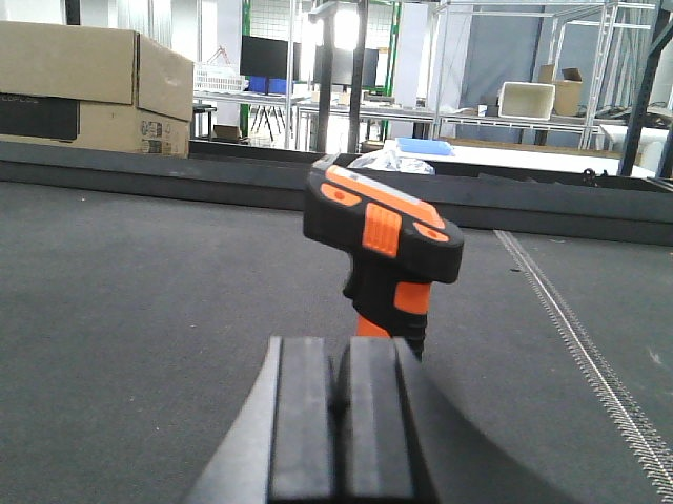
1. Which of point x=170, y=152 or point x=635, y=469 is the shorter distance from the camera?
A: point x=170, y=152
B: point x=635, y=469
B: point x=635, y=469
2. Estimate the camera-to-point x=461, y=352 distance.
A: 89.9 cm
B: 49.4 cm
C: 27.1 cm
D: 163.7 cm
B: 49.4 cm
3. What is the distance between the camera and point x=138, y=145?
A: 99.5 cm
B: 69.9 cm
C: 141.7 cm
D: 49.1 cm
A: 99.5 cm
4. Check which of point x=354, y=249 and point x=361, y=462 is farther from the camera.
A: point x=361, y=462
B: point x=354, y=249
B: point x=354, y=249
